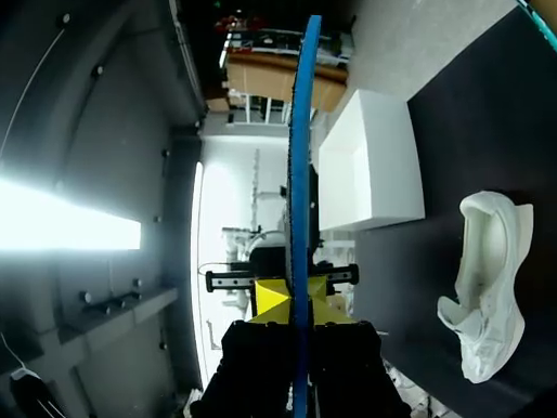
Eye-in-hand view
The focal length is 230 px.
### Guess how far pixel <402, 354> is from the lens. Use a full sentence.
In this image, the depth of pixel <402, 354> is roughly 430 mm.

### Guess how far pixel <372, 35> is from the lens. Use a full sentence.
In this image, the depth of pixel <372, 35> is roughly 1947 mm.

### Guess how far pixel <404, 217> is from the lens. Use a full sentence.
In this image, the depth of pixel <404, 217> is roughly 422 mm.

### Guess how far pixel <454, 366> is from the lens. Use a full sentence.
In this image, the depth of pixel <454, 366> is roughly 255 mm.

### Guess how far pixel <416, 85> is from the lens. Use a full sentence.
In this image, the depth of pixel <416, 85> is roughly 1352 mm.

### Guess how far pixel <180, 223> is from the lens. Use a full sentence.
In this image, the depth of pixel <180, 223> is roughly 4739 mm.

